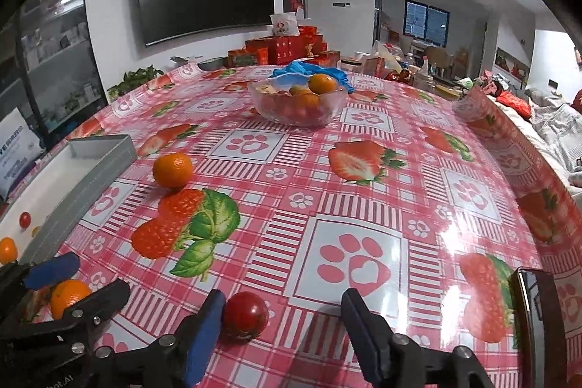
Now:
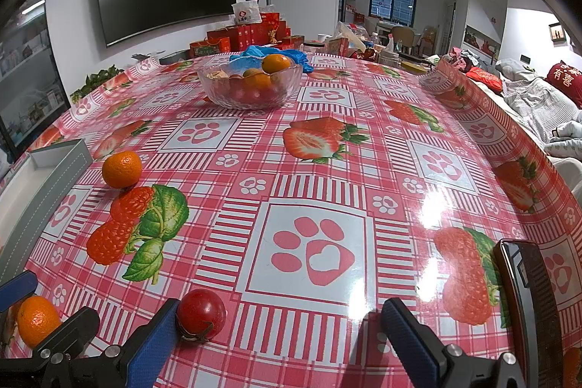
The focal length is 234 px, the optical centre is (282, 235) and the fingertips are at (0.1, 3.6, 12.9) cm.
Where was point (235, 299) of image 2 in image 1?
[283, 302]
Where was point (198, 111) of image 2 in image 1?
[245, 122]
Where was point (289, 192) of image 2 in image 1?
[335, 209]
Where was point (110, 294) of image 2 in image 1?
[155, 287]
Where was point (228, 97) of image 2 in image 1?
[277, 113]
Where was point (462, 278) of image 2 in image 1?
[482, 300]
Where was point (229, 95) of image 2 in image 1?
[278, 111]
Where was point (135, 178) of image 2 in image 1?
[186, 180]
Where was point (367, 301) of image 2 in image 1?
[399, 313]
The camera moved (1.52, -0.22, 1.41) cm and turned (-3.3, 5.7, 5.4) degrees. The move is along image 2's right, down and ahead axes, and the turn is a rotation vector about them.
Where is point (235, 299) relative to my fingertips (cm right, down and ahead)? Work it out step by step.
Match in image 1: (283, 302)
Lens distortion: small
Corrected for the turn = (283, 302) rotated by (3.3, -5.7, -5.4) degrees = (265, 289)
Shift in x = 265 - 235 = 30 px
Pixels from centre = 265 - 282 = -17 px
Depth = (focal length * move right - pixels from centre * move ahead) / shift = (234 * 1.52 - (-17) * 1.41) / 30 = (355.68 - (-23.97)) / 30 = 379.65 / 30 = 12.7 cm
Right of the camera = (x - centre x) * depth / focal length = (235 - 282) * 12.7 / 234 = -2.6 cm
Down from the camera = (y - centre y) * depth / focal length = (299 - 235) * 12.7 / 234 = 3.5 cm
From the fingertips = (right, down, depth) - fingertips = (-2.6, 3.5, 12.7) - (0.1, 3.6, 12.9) = (-2.7, -0.1, -0.2) cm
Would the fingertips close on that exact spot? maybe
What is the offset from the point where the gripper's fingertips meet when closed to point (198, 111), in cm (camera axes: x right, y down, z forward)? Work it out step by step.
Match in image 1: (245, 122)
Lens distortion: too large to triangulate
Estimated depth ≈ 25.3 cm
Right of the camera ≈ -10.7 cm
Down from the camera ≈ -15.7 cm
From the fingertips = (right, down, depth) - fingertips = (-10.7, -15.7, 25.3) - (0.1, 3.6, 12.9) = (-10.8, -19.3, 12.4) cm
Would the fingertips close on that exact spot? no
